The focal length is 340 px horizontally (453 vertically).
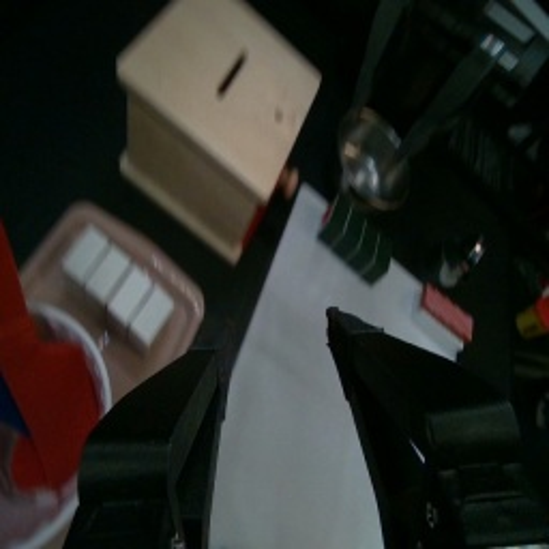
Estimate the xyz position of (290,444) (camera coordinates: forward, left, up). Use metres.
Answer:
(0.330, -0.015, -0.124)

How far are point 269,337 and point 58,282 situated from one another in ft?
0.675

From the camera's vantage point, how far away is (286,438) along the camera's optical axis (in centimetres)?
33.1

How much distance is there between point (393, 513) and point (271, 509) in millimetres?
233

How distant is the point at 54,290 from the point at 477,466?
0.337 m

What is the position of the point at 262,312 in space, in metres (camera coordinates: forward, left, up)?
(0.371, 0.014, -0.029)

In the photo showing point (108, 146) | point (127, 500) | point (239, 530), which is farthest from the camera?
point (108, 146)

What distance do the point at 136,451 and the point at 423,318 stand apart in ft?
1.436

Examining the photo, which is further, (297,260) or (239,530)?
(297,260)

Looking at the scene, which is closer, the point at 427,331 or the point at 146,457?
the point at 146,457

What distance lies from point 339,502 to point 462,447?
29.3 centimetres

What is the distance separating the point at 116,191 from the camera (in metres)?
0.365

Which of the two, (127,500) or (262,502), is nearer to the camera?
(127,500)

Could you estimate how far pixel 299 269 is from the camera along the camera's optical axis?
0.409 m

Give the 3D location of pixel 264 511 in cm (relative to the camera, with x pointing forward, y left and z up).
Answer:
(30.1, 1.0, -15.9)

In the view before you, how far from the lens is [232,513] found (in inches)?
11.52

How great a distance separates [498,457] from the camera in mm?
72

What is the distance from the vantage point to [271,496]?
12.10 inches

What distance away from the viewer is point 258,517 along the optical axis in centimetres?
29.7

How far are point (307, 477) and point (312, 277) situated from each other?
17.0 centimetres

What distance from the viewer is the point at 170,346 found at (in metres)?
0.321

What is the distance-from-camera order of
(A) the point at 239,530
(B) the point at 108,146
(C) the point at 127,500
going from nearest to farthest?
(C) the point at 127,500, (A) the point at 239,530, (B) the point at 108,146

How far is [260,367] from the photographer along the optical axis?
0.347 m
